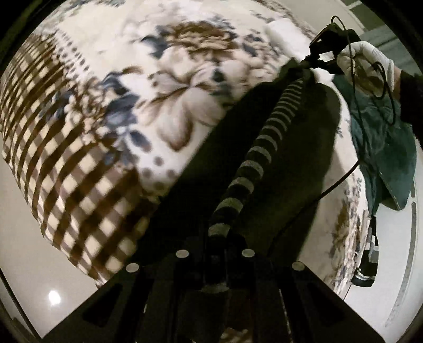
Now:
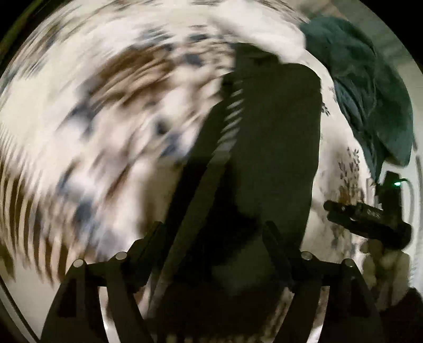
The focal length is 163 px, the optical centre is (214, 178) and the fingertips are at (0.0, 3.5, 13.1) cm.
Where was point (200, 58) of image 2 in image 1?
[254, 51]
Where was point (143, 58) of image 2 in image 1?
[212, 32]
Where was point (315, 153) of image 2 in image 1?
[330, 159]
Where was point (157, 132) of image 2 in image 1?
[216, 78]
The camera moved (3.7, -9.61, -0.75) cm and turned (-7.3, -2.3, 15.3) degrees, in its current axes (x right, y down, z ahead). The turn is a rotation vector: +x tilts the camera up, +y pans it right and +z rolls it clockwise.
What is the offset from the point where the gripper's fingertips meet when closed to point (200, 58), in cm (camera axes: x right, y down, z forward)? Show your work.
Match in image 1: (254, 51)
Lens distortion: too large to triangulate
Estimated depth: about 21.0 cm
Right of the camera: about -2.3 cm
Down from the camera: about -19.5 cm
From the fingertips = (right, down, depth) - fingertips = (-2.3, -19.5, 21.0) - (0.0, 3.5, 13.1) = (-2.3, -23.0, 7.9) cm
Between the fingers? no
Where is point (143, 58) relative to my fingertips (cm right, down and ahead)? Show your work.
Match in image 1: (212, 32)
Lens distortion: too large to triangulate
Estimated depth: about 17.4 cm
Right of the camera: about -10.6 cm
Down from the camera: about -18.0 cm
From the fingertips = (right, down, depth) - fingertips = (-10.6, -18.0, 17.4) - (0.0, 3.5, 13.1) = (-10.6, -21.5, 4.3) cm
Between the fingers? no
